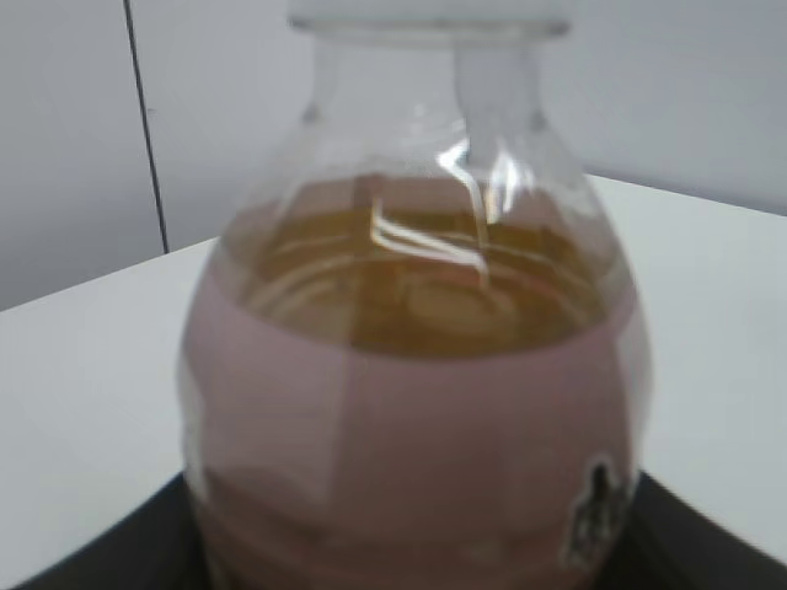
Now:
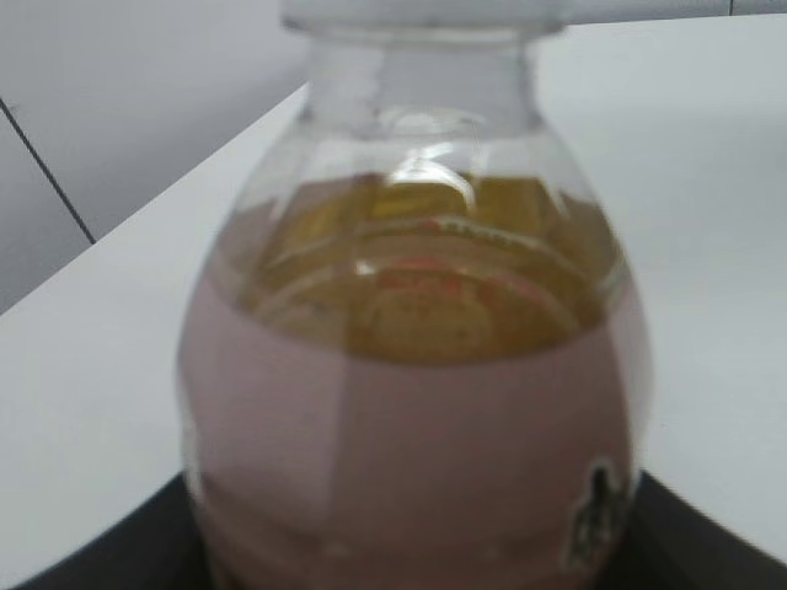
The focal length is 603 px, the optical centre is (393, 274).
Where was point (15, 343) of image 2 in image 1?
[66, 318]
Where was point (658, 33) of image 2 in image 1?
[757, 230]
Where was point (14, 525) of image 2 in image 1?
[7, 493]
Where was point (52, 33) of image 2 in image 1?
[206, 60]
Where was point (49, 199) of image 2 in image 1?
[144, 200]
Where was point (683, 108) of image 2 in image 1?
[777, 303]
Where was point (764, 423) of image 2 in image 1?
out of view
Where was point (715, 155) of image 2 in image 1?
out of view
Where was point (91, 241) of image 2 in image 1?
[163, 250]
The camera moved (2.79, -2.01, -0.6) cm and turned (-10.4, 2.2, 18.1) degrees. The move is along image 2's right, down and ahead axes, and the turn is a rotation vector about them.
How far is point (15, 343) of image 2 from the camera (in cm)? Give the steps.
In image 1: (66, 318)
Lens distortion: small
Corrected for the turn = (66, 318) rotated by (10.4, -2.2, -18.1) degrees = (53, 314)
Shift in x = 53 − 15 = 38 px
Pixels from centre = 53 − 393 = -340 px
Depth = (focal length × move right − pixels from centre × move ahead) ÷ shift = (603 × 2.79 − (-340) × (-0.6)) ÷ 38 = (1682.37 − 204) ÷ 38 = 1478.37 ÷ 38 = 38.9 cm
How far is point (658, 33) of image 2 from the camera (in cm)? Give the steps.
In image 1: (757, 230)
Lens distortion: small
Corrected for the turn = (757, 230) rotated by (10.4, -2.2, -18.1) degrees = (693, 9)
Shift in x = 693 − 658 = 35 px
Pixels from centre = 693 − 393 = 300 px
Depth = (focal length × move right − pixels from centre × move ahead) ÷ shift = (603 × 2.79 − 300 × (-0.6)) ÷ 35 = (1682.37 − (-180)) ÷ 35 = 1862.37 ÷ 35 = 53.2 cm
